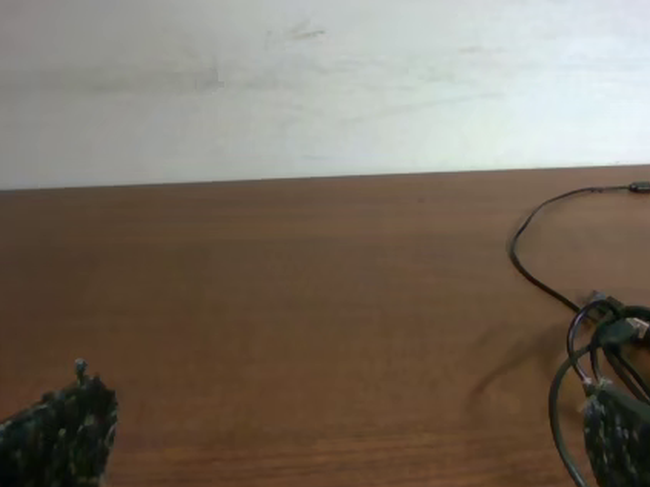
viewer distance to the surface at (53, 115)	61.3 cm
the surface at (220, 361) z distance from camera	35.7 cm
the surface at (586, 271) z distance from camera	41.1 cm
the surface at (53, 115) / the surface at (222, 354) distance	42.2 cm
